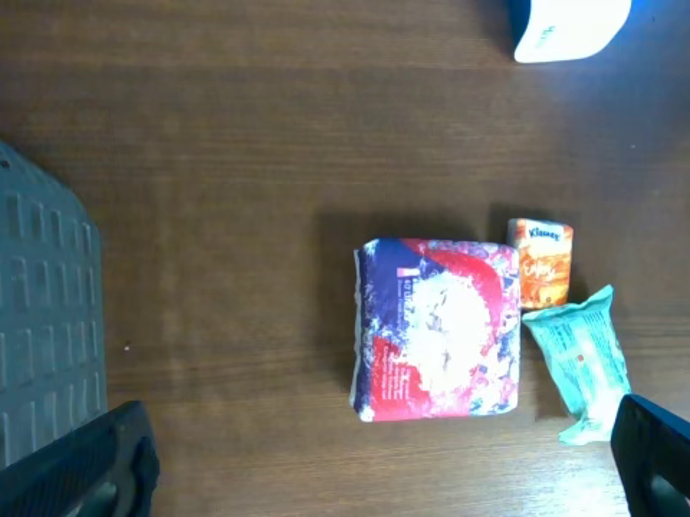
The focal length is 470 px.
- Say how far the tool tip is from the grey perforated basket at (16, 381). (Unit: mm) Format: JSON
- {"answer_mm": 234}
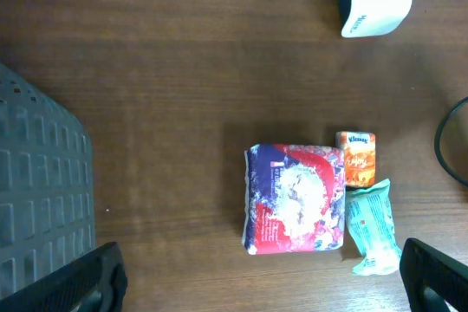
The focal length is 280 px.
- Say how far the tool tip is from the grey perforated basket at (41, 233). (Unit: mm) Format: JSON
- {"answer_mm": 234}
